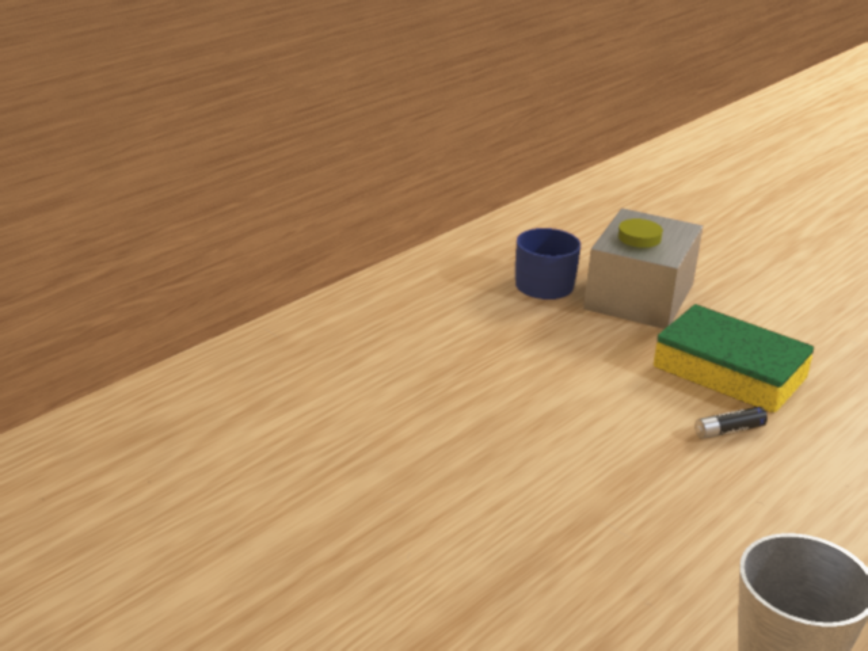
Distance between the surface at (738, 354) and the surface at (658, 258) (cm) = 10.8
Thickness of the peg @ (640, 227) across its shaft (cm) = 3.5
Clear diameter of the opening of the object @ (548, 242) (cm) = 4.9
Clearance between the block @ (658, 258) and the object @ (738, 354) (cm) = 1.6
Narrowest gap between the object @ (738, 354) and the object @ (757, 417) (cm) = 1.3
